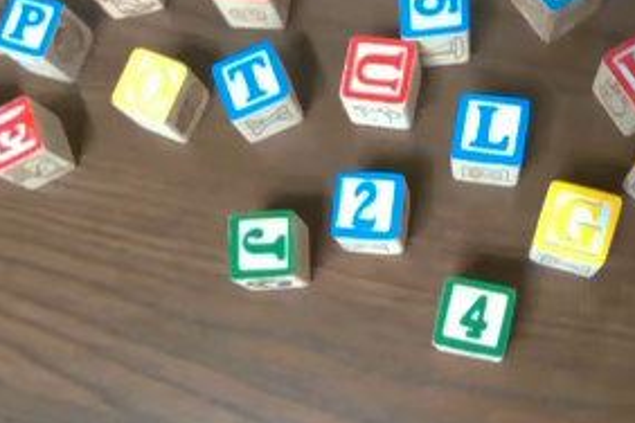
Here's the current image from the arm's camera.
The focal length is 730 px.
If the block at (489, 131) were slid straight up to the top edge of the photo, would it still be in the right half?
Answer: yes
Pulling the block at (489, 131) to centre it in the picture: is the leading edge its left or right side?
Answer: left
